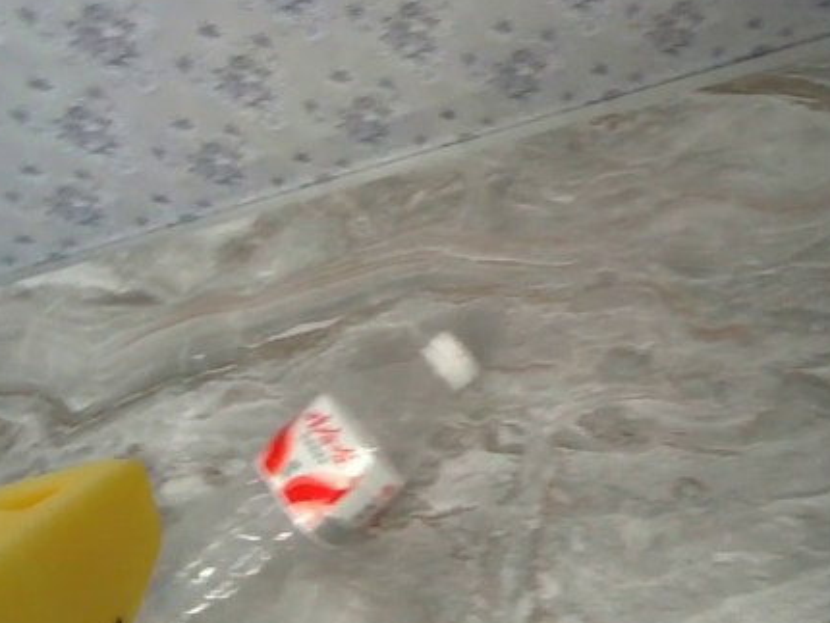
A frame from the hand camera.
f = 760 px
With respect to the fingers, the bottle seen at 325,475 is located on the left.
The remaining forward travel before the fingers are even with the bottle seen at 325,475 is 8.4 inches.
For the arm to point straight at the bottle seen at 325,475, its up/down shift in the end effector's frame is 8.3 inches down.
